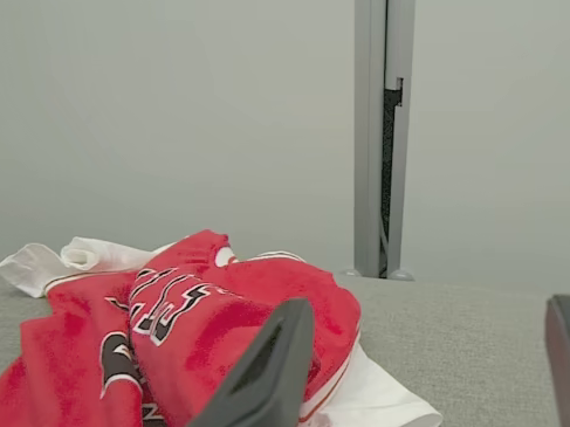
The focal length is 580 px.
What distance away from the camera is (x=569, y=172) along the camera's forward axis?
68.8 cm

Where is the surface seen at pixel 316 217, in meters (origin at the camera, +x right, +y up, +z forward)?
(0.043, -0.006, 0.802)

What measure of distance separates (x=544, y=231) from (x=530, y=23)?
0.262 metres

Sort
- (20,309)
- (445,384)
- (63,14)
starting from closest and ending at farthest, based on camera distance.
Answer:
(445,384) → (20,309) → (63,14)

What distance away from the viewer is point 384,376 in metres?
0.341

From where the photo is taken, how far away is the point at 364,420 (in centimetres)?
28.7

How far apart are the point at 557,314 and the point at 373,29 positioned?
2.196ft

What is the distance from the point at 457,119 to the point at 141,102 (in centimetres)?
40.7

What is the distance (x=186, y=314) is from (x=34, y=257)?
227 millimetres

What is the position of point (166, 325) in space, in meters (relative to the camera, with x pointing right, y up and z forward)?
(-0.055, -0.054, 0.291)

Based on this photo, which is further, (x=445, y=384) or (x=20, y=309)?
(x=20, y=309)

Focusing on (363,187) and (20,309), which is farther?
(363,187)

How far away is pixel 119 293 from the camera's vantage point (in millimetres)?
402

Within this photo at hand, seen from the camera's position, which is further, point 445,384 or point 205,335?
point 445,384

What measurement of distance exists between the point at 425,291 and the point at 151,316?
249 mm

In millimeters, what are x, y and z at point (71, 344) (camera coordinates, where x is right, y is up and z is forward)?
(-120, -77, 360)

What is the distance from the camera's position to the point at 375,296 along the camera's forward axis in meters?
0.467

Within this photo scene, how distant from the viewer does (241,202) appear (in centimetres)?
82.2

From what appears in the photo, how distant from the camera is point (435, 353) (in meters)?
0.371

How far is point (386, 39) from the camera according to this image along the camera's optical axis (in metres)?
0.719

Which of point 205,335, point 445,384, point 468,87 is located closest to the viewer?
point 205,335

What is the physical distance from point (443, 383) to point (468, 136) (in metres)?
0.451

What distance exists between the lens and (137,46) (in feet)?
2.608
